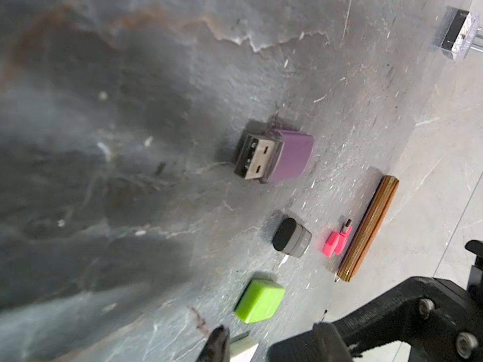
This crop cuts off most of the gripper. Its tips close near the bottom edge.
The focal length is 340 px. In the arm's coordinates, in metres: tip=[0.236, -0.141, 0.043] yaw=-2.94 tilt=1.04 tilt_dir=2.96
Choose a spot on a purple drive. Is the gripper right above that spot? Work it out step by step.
Purple drive: at (291, 158)
Spot straight below the gripper: (185, 284)
Gap right in the picture ≈ 0.049 m
Gap up in the picture ≈ 0.018 m
Picture right, in the arm's axes = (cos(yaw), sin(yaw)) = (cos(-2.94), sin(-2.94)) = (-0.980, -0.200)
Picture up, in the arm's axes = (-sin(yaw), cos(yaw)) = (0.200, -0.980)
Move = gap right × picture right + gap up × picture up = 0.049 × (-0.980, -0.200) + 0.018 × (0.200, -0.980) = (-0.044, -0.027) m
Target = tip + move = (0.236, -0.141) + (-0.044, -0.027) = (0.192, -0.168) m
Length of the move = √((-0.044)² + (-0.027)²) = 0.052 m
Lined up (within 0.02 m)? 0.052 ≥ 0.02, so no
